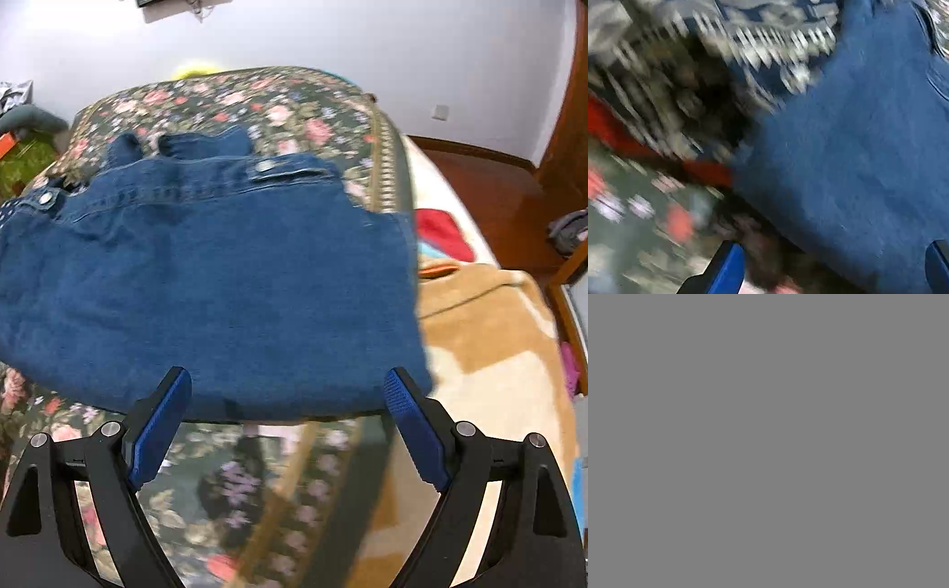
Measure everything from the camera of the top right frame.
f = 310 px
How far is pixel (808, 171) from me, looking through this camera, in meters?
0.139 meters

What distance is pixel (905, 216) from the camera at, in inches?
6.2 inches

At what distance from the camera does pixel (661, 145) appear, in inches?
6.2 inches

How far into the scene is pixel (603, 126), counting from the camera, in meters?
0.165 meters

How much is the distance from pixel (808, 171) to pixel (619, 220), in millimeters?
101 millimeters

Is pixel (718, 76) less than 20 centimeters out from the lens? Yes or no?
yes

